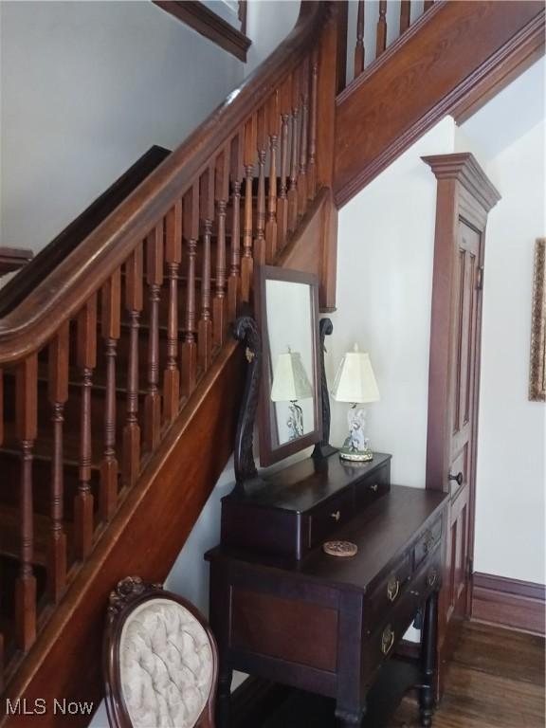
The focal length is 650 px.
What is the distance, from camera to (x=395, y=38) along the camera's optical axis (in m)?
2.87

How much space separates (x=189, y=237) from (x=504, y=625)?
2783mm

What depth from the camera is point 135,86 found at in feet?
10.5

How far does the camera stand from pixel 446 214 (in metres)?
2.64

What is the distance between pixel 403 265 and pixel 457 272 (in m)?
0.23

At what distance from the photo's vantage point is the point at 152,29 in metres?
3.28

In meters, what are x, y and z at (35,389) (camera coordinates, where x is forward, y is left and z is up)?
(1.49, 0.54, -0.06)

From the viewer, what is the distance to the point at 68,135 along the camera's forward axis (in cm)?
286

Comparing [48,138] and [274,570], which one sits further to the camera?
[48,138]

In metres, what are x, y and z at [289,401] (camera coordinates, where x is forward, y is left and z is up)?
(2.29, -0.06, -0.13)

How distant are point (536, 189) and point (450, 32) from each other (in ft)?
3.49

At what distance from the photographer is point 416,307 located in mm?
2756

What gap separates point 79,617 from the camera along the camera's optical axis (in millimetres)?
1608

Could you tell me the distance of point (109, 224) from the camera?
1.67 metres

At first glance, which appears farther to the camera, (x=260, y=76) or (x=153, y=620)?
(x=260, y=76)

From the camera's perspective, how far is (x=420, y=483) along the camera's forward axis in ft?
9.10

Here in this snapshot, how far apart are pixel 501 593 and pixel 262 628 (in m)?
2.09

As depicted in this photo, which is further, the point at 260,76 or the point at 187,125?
the point at 187,125

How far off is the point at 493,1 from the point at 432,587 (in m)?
2.33

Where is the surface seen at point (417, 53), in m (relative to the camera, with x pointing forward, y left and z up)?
(2.73, -0.61, 1.30)

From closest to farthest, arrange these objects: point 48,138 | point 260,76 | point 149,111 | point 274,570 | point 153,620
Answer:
point 153,620 → point 274,570 → point 260,76 → point 48,138 → point 149,111

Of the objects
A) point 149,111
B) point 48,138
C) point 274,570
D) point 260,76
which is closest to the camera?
point 274,570

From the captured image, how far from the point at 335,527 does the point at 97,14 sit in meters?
2.49
